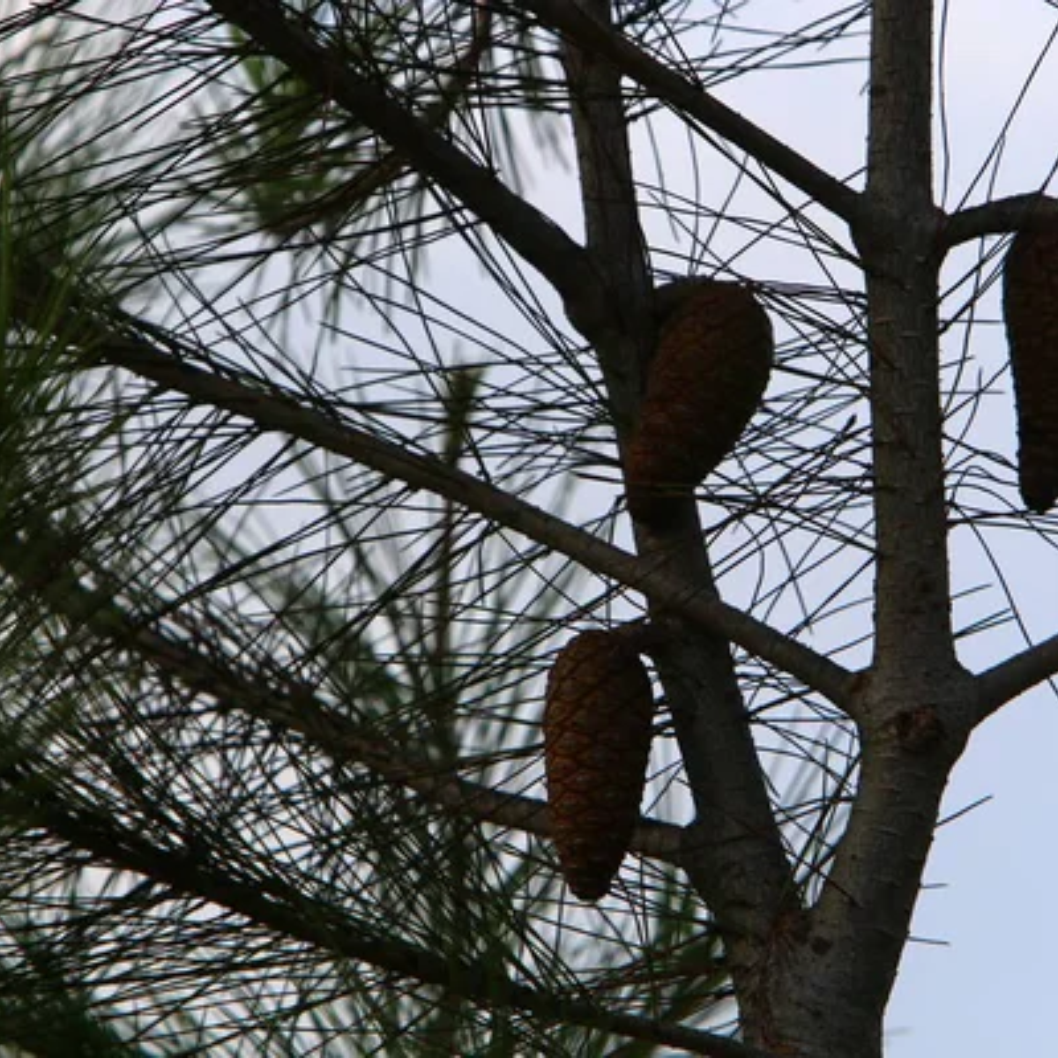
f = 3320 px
How far into the scene is the pine tree branch at (450, 485), counting from the camera?
A) 1.34 m
B) 2.66 m
A)
